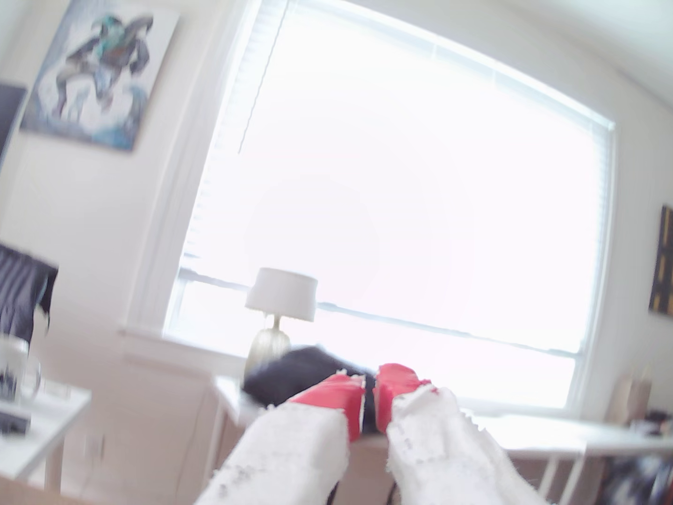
From this vantage point, how far off is point 390,335? A rough figure will do. Don't use digits.

One hundred ninety-one centimetres.

From where this photo was taken, how far away is point 23,157? A rough figure will do. Don't use digits.

One hundred fifty-four centimetres.

Please report the distance between the lens and point 18,55. A rough figure will do. Don't use digits.

One hundred fifty-two centimetres.

Say which is more distant from the camera: point 641,295 or point 227,190.

Point 641,295.

What's the spatial distance between point 641,295 and point 390,335? A rough figure will do. Don't use digits.

One hundred twenty-one centimetres.

